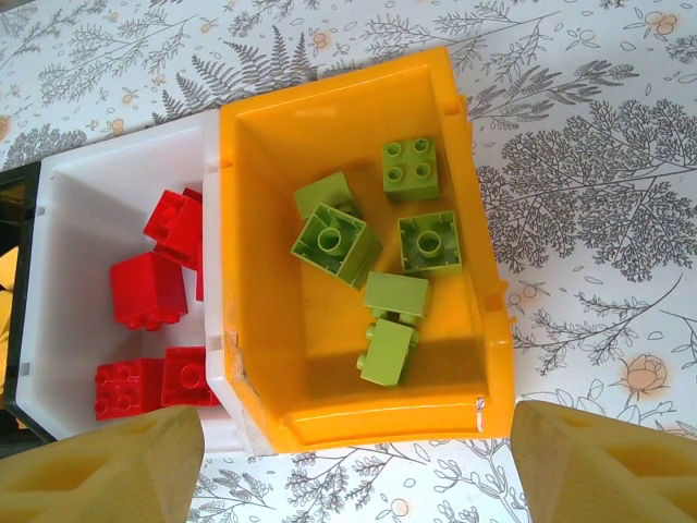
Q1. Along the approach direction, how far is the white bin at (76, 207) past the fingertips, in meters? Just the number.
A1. 0.180

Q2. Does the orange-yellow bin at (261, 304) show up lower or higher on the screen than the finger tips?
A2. Higher.

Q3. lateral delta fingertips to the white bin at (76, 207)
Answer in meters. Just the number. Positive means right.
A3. -0.169

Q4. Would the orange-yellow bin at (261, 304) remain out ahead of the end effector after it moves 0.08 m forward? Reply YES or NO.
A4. YES.

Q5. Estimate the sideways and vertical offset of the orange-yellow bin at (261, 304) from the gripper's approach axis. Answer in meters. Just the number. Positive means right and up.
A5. [-0.045, -0.037]

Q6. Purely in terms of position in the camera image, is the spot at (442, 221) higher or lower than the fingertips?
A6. Higher.

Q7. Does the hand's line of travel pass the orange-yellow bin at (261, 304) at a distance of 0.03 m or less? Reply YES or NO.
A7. NO.

